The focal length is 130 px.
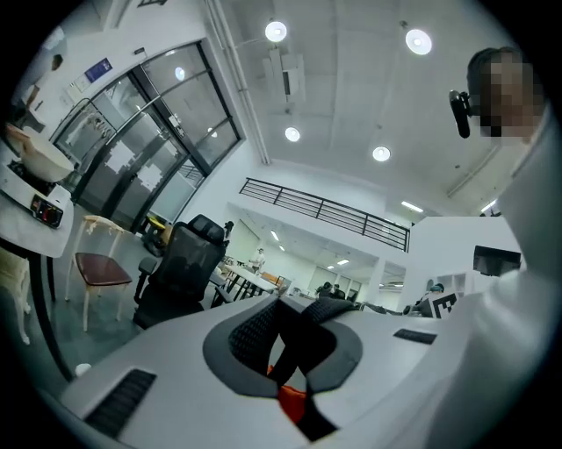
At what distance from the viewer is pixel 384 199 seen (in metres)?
4.032

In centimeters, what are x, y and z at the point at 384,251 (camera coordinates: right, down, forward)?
(298.9, 78.3, 322.5)

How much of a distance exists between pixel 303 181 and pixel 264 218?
198.5 cm

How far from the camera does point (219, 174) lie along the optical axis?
3.790 meters

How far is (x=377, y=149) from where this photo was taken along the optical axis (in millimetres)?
3093

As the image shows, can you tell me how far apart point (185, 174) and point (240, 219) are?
2.936m

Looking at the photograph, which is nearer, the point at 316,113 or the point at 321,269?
the point at 316,113

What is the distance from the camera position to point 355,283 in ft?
22.104

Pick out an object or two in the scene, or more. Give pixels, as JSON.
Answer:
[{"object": "black strap", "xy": [294, 346]}]

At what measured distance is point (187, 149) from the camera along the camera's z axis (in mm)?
2757

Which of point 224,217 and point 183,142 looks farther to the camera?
point 224,217

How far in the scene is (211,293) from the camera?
2.375 meters

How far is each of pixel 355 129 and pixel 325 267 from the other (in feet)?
21.100

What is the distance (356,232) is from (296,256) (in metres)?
3.837

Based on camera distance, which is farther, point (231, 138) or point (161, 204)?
point (231, 138)

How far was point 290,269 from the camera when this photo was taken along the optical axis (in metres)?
6.565

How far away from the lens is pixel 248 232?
21.018ft

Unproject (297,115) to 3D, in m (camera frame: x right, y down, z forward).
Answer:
(0.538, -3.534, 3.561)
